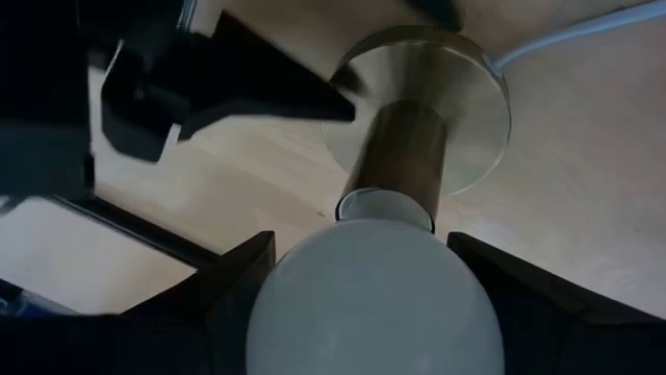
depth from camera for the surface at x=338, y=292 Close to 6.5 cm.
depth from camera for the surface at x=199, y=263 Close to 40.9 cm.
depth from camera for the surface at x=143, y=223 Close to 39.0 cm.
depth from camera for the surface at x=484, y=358 Close to 6.6 cm.
